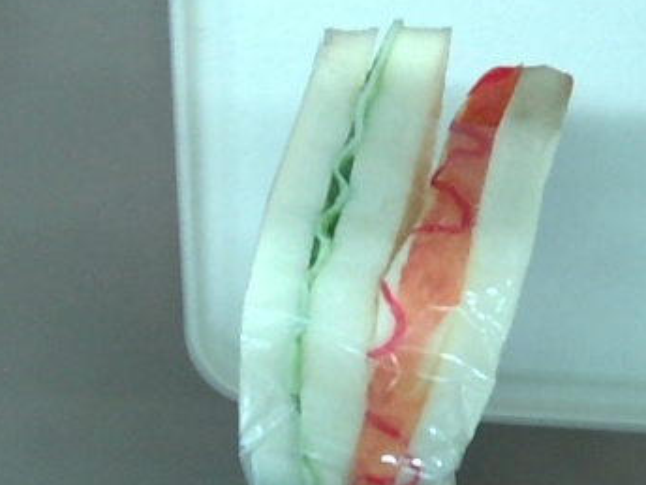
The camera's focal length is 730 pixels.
camera to the surface at [297, 382] distance pls
Give it in inches. Just the number. -> 4.5
How far is the surface at [74, 348] from where the picture was taken? Give it in inches. Just the number. -> 13.9
Which is nearer to us in this shot, the surface at [310, 49] or the surface at [436, 309]? -> surface at [436, 309]
